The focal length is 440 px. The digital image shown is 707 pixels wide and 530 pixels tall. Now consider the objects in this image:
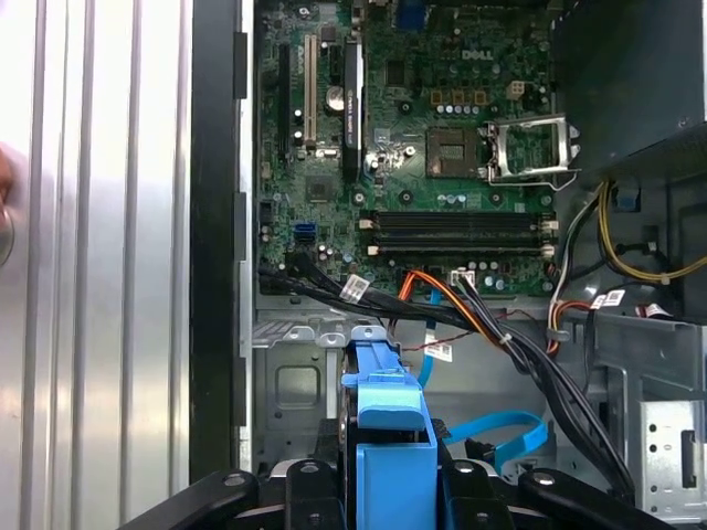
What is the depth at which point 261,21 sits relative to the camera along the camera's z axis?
1.178 feet

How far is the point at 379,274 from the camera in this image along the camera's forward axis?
1.166 feet

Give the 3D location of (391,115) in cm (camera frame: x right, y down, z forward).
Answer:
(3.4, -12.8, 36.2)

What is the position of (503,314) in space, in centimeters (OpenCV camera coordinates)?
(12.8, 3.7, 36.8)

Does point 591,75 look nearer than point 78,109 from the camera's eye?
Yes

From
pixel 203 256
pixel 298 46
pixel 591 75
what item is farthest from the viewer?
pixel 298 46

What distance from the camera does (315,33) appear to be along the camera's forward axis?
1.182 ft

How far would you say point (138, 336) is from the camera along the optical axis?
0.367 m

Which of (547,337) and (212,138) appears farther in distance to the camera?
(547,337)

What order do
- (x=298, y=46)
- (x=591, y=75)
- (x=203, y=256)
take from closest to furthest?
(x=203, y=256)
(x=591, y=75)
(x=298, y=46)

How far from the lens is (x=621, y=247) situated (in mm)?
375

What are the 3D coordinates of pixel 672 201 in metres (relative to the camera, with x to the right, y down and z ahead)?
(0.277, -0.059, 0.374)

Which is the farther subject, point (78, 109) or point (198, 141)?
point (78, 109)

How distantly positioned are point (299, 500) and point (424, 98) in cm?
33.7

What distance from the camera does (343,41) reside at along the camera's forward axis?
1.177ft

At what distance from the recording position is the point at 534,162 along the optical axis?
36.4 cm

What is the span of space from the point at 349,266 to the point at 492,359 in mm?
149

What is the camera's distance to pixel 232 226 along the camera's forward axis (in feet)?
0.651

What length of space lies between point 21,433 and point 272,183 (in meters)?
0.293

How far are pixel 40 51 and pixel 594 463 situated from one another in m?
0.519

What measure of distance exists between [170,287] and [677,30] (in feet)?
1.274

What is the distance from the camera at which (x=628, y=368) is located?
0.274 meters

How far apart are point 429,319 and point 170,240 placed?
22.5 cm
